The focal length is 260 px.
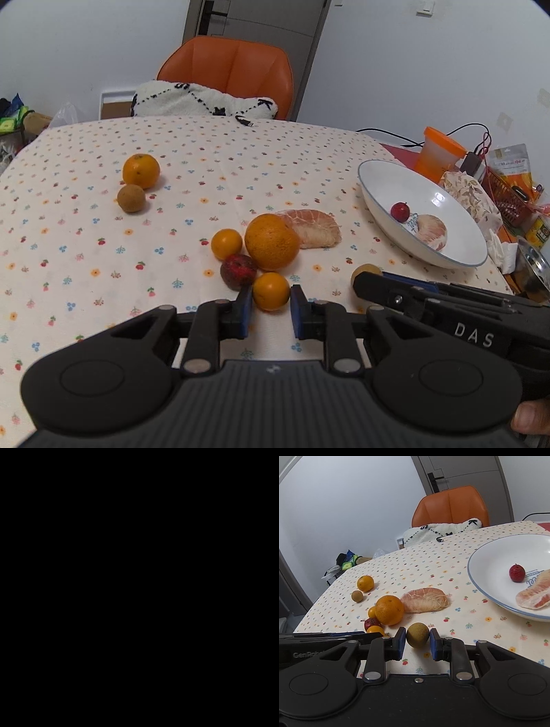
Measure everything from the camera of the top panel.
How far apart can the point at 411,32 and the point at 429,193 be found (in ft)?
3.182

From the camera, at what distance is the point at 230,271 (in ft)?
0.526

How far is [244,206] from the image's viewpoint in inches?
9.38

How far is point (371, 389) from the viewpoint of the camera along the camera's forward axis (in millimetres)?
50

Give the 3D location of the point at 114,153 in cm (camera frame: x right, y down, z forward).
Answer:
(-19.6, -9.5, 26.3)

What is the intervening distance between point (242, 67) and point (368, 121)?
0.682 meters

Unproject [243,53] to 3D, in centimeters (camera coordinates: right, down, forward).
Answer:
(-10.1, -59.8, 71.2)

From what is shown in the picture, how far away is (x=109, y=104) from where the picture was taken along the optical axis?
3.557 feet

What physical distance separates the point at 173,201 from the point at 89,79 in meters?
1.488

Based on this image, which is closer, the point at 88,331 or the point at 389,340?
the point at 389,340

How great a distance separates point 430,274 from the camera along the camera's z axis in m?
0.228

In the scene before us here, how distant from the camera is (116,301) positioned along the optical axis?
0.137 meters

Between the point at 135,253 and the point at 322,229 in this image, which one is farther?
the point at 322,229

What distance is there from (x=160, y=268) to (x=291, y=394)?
0.470 feet

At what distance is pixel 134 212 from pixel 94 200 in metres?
0.049

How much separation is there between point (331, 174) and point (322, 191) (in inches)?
2.24

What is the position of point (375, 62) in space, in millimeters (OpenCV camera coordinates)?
(494, -813, 979)

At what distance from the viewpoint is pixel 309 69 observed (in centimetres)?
145.3

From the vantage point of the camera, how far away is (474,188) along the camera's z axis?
327mm

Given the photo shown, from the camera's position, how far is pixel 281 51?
709mm

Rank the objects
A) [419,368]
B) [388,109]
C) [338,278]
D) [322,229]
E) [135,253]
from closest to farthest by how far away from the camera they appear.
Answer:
1. [419,368]
2. [135,253]
3. [338,278]
4. [322,229]
5. [388,109]

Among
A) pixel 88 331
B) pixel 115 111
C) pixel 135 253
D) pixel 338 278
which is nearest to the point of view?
pixel 88 331
